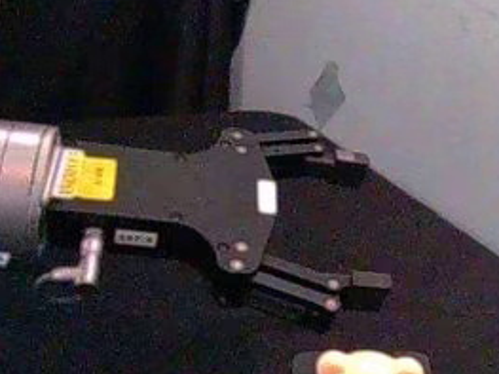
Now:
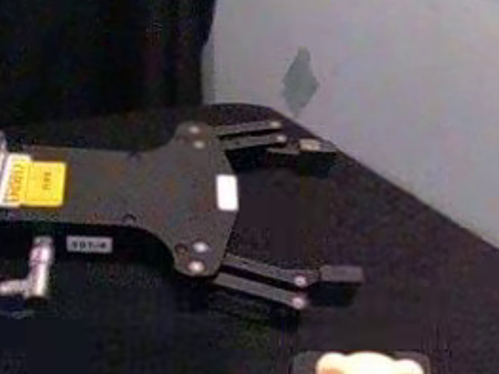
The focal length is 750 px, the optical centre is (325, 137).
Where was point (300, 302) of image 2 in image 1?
[333, 305]
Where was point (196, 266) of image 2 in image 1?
[237, 264]
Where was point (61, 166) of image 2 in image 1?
[112, 162]
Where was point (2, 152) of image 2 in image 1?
[58, 147]
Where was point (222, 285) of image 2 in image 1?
[261, 284]
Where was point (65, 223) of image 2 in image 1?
[114, 216]
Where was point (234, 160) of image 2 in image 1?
[273, 166]
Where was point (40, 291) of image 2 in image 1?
[90, 279]
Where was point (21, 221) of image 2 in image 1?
[74, 212]
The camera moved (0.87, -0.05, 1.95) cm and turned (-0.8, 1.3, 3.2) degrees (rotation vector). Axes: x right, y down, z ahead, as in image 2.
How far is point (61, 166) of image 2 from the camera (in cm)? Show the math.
Same point in image 1: (112, 162)
Lens distortion: small
Without the rotation = (112, 162) rotated by (0.8, -1.3, -3.2) degrees = (95, 164)
Disparity in x = 95 − 61 = 34 px
Pixels from centre = 95 − 325 = -230 px
Depth = (focal length × move right − pixels from centre × move ahead) / disparity = (750 × 0.87 − (-230) × 1.95) / 34 = (652.5 − (-448.5)) / 34 = 1101 / 34 = 32.4 cm
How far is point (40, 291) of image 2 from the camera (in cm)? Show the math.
Same point in image 1: (90, 279)
Lens distortion: small
Without the rotation = (90, 279) rotated by (0.8, -1.3, -3.2) degrees = (80, 283)
Disparity in x = 80 − 40 = 40 px
Pixels from centre = 80 − 325 = -245 px
Depth = (focal length × move right − pixels from centre × move ahead) / disparity = (750 × 0.87 − (-245) × 1.95) / 40 = (652.5 − (-477.75)) / 40 = 1130.25 / 40 = 28.3 cm
